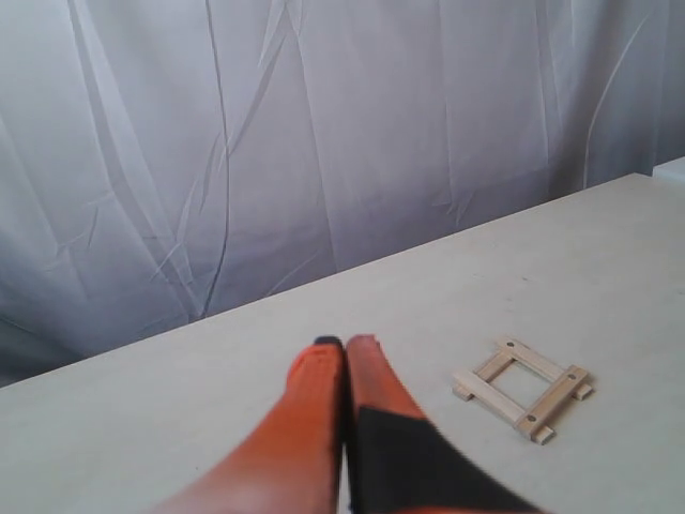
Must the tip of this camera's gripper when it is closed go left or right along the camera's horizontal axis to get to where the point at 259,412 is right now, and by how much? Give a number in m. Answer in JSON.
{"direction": "left", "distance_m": 0.088}

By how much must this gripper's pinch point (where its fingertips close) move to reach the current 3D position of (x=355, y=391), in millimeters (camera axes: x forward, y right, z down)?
(-28, 1, -4)

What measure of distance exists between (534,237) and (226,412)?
1.806 ft

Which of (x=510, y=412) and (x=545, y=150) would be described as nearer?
(x=510, y=412)

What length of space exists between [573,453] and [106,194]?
667mm

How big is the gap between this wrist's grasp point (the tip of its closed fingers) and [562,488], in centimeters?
40.7

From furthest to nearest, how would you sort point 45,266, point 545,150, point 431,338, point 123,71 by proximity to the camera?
point 545,150, point 45,266, point 123,71, point 431,338

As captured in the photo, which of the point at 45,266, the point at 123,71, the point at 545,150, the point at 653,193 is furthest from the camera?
the point at 545,150

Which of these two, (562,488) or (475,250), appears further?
(475,250)

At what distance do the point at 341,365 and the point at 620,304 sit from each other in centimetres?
66.1

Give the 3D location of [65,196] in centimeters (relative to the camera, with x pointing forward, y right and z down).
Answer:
(74.7, -38.6, -5.1)

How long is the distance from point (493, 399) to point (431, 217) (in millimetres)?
527

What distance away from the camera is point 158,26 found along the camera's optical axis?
70.0 centimetres

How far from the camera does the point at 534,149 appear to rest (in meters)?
1.03

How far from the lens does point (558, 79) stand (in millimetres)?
984

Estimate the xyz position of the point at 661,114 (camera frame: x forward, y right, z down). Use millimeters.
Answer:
(1125, 678, -251)

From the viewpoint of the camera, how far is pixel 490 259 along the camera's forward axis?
0.80 meters

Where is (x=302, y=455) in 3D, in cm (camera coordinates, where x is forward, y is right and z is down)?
(7.1, -0.5, 3.0)

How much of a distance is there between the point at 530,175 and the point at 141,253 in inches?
29.23

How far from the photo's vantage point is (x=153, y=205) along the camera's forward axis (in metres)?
0.80

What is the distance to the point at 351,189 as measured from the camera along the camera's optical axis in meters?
0.92

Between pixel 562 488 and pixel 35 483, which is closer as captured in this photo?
pixel 562 488

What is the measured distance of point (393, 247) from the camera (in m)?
1.01

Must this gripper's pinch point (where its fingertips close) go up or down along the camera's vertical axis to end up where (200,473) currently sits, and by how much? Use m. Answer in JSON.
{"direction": "down", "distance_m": 0.193}

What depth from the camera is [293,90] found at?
807 mm

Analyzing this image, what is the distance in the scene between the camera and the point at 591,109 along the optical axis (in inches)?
41.18

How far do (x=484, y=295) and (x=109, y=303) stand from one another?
0.57 m
